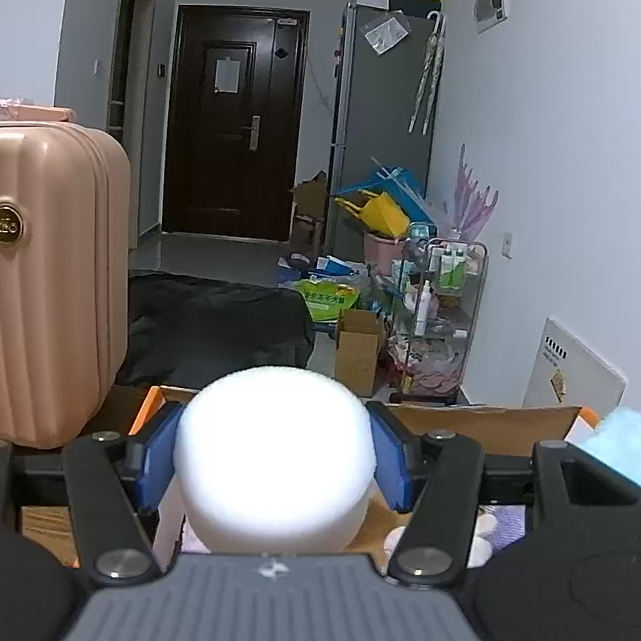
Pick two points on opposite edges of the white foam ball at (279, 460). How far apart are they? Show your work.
Actual size ≈ 4.9 cm
Opposite edges: (175, 460), (375, 460)
Size in the image = 375 - 175 = 200 px
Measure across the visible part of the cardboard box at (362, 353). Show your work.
Actual size ≈ 16.9 cm
Opposite edges: (336, 348), (377, 356)
Size in the image = √((377 - 336)² + (356 - 348)²) = 42 px
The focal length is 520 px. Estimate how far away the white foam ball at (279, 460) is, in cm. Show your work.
Depth = focal length · actual size / size in the image = 520 · 4.9 / 200 = 12.7 cm
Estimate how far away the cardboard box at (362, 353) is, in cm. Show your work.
Depth = focal length · actual size / size in the image = 520 · 16.9 / 42 = 209.2 cm
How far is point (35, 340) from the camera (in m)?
0.308
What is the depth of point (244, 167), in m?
4.552
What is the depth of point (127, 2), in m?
3.240
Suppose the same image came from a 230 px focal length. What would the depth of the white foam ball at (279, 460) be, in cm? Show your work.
Depth = focal length · actual size / size in the image = 230 · 4.9 / 200 = 5.6 cm
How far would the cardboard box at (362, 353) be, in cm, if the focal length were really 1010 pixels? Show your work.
Depth = focal length · actual size / size in the image = 1010 · 16.9 / 42 = 406.4 cm
